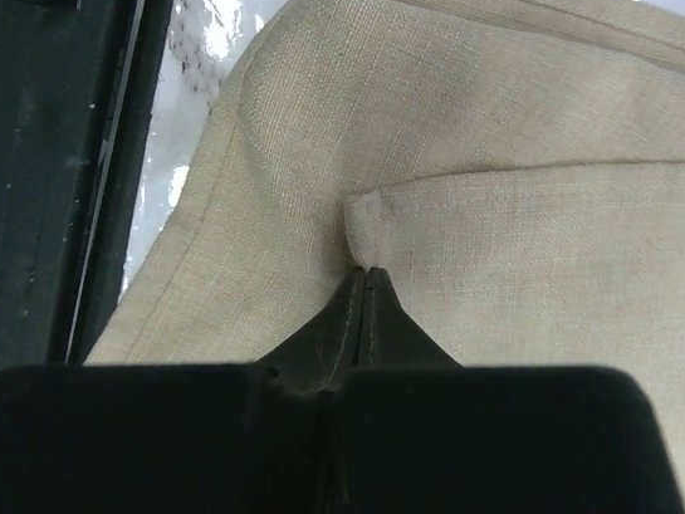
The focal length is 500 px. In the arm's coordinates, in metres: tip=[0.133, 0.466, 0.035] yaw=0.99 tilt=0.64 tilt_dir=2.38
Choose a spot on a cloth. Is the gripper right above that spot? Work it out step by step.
Cloth: pixel (553, 155)
Going straight down, the gripper lands at: (365, 269)
Offset right in the picture ≈ 0.060 m
Offset up in the picture ≈ 0.035 m
Picture right, in the arm's axes = (cos(yaw), sin(yaw)) = (cos(0.99), sin(0.99)) = (0.549, 0.836)
Picture up, in the arm's axes = (-sin(yaw), cos(yaw)) = (-0.836, 0.549)
Move = offset right · picture right + offset up · picture up = 0.060 · (0.549, 0.836) + 0.035 · (-0.836, 0.549) = (0.004, 0.069) m
New position = tip + move = (0.133, 0.466) + (0.004, 0.069) = (0.137, 0.535) m
Distance to move = √(0.004² + 0.069²) = 0.069 m
Lined up (within 0.02 m)? 0.069 ≥ 0.02, so no
